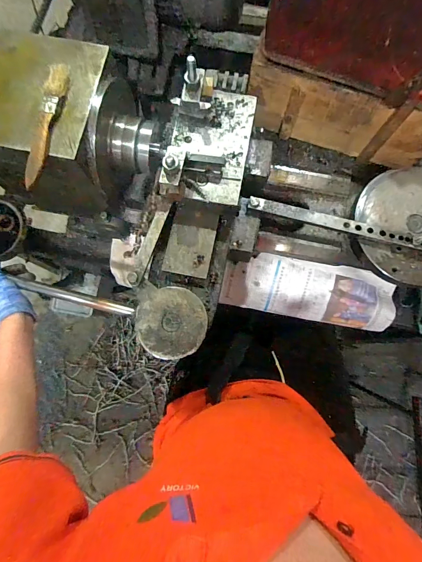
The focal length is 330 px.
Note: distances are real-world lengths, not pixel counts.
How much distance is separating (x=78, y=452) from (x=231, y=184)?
3.977ft

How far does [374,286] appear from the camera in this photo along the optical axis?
23.63 inches

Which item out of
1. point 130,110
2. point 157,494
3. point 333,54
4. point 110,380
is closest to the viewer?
point 157,494

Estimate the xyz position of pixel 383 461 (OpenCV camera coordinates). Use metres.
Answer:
(0.645, 0.675, 1.230)

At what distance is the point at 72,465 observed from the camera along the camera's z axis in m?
1.206

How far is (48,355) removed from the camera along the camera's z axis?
1.278 meters

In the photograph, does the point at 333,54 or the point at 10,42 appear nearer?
the point at 10,42

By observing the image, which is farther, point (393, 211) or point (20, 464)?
point (393, 211)

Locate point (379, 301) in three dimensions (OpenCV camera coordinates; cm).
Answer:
(30.9, 3.8, 60.0)

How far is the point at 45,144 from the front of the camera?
36.9 centimetres

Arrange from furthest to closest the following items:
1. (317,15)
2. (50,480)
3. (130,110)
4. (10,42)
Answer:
(130,110), (317,15), (10,42), (50,480)

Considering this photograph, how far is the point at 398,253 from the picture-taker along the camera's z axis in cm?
50.4

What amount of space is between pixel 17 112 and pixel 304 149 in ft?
1.734

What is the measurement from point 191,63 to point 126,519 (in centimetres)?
48.9

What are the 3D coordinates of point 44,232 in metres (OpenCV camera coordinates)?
(-0.339, -0.098, 0.667)

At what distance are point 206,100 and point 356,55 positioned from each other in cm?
23.1

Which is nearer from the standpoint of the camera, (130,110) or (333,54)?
(333,54)

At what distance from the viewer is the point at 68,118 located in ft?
1.248

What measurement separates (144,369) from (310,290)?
2.773 ft

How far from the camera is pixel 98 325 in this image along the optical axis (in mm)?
1311

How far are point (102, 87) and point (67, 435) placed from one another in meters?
1.247

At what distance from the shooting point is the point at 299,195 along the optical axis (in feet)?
1.857

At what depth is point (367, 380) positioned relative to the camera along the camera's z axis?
1.325 meters
